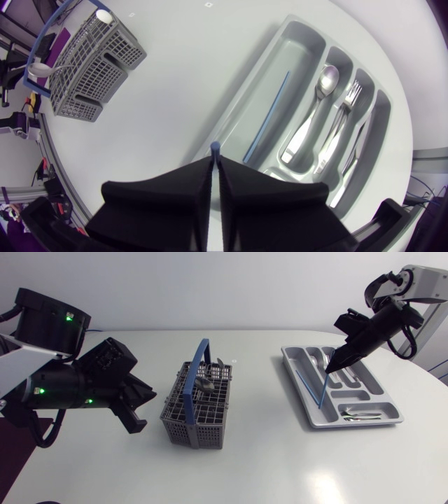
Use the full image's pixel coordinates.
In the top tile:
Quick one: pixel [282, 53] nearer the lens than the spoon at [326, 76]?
Nope.

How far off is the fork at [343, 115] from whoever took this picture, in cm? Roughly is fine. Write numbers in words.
Twenty-three centimetres.

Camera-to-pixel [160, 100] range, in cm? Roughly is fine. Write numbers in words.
Twenty-eight centimetres.

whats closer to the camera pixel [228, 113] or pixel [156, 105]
Pixel [228, 113].

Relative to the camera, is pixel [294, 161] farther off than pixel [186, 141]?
Nope.

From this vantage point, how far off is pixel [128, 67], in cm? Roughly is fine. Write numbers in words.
Twenty-nine centimetres.

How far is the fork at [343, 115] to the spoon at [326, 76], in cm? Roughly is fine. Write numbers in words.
Eight centimetres.

